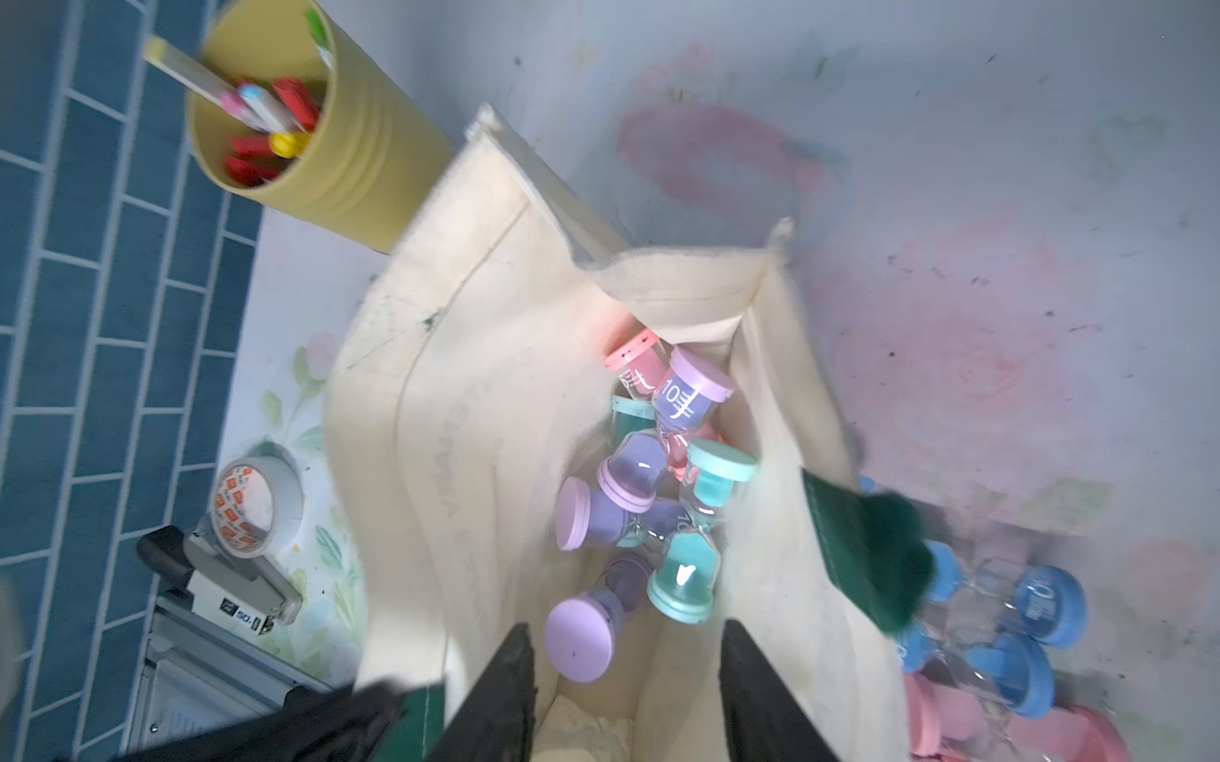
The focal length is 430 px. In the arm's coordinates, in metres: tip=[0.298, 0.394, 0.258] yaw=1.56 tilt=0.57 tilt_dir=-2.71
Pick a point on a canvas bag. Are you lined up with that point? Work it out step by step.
Canvas bag: at (472, 382)
Going straight down, the gripper lands at: (691, 492)
Gap right in the picture ≈ -0.087 m
Gap up in the picture ≈ 0.058 m
Picture right, in the arm's axes = (cos(yaw), sin(yaw)) = (cos(1.56), sin(1.56)) = (0.011, 1.000)
Picture up, in the arm's axes = (-sin(yaw), cos(yaw)) = (-1.000, 0.011)
Move = gap right · picture right + gap up · picture up = -0.087 · (0.011, 1.000) + 0.058 · (-1.000, 0.011) = (-0.059, -0.086) m
Goal = tip + move = (0.298, 0.394) + (-0.059, -0.086) = (0.239, 0.308) m
Distance to move = √((-0.059)² + (-0.086)²) = 0.104 m
Lined up (within 0.02 m)? 0.104 ≥ 0.02, so no
